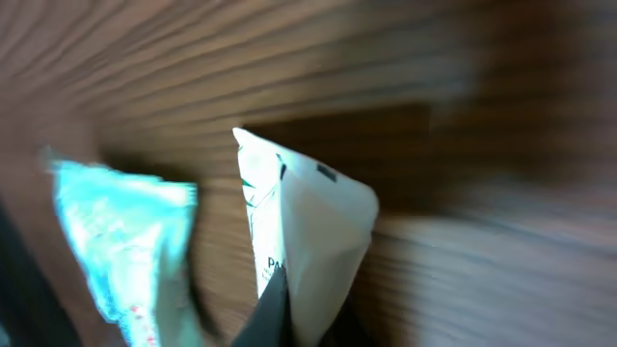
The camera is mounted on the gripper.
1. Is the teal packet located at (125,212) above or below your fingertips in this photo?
Above
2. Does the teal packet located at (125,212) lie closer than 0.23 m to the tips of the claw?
Yes
